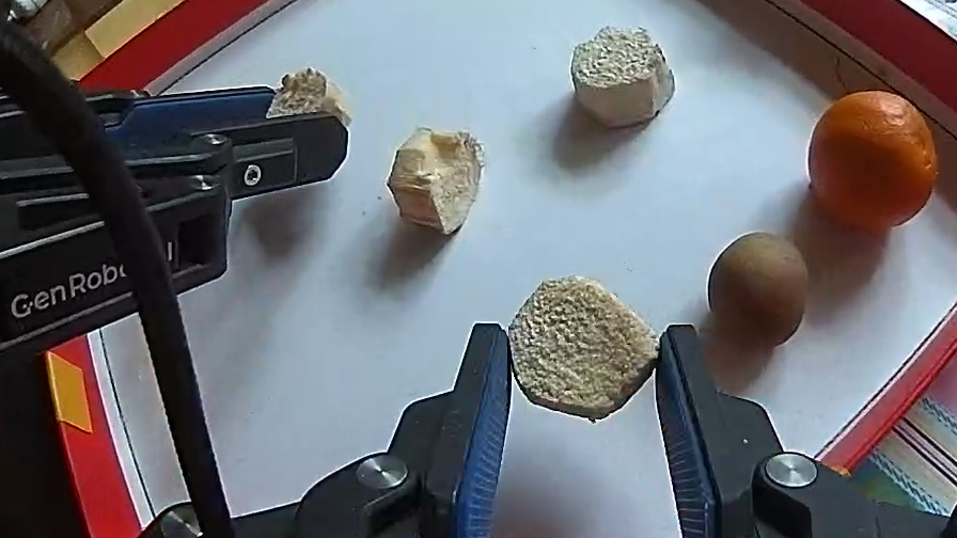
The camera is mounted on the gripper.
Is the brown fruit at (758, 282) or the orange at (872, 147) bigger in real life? orange
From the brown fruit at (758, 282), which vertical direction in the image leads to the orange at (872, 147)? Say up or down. up
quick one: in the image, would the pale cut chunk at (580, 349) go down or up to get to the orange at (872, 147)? up
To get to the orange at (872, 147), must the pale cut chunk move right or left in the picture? right
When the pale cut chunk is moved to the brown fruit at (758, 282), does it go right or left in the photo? right
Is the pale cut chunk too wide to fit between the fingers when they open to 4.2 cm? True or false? false
